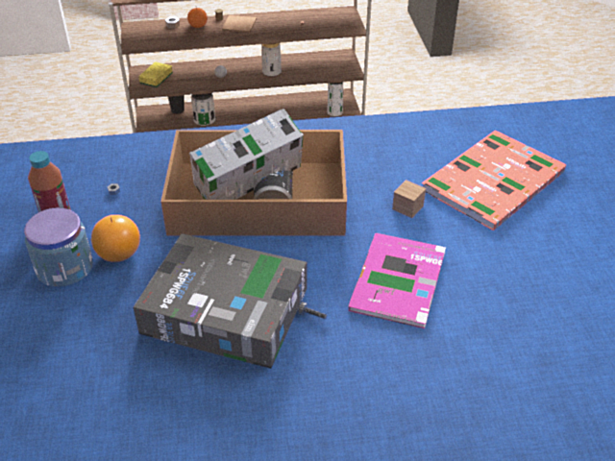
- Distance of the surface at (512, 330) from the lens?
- 1.14 m
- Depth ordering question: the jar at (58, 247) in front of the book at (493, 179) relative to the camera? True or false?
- True
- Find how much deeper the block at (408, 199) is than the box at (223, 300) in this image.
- 0.20 m
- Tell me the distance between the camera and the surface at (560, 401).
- 1.05 m
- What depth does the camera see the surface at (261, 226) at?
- 1.28 m
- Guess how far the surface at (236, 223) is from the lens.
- 1.28 m
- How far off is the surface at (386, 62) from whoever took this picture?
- 3.55 m
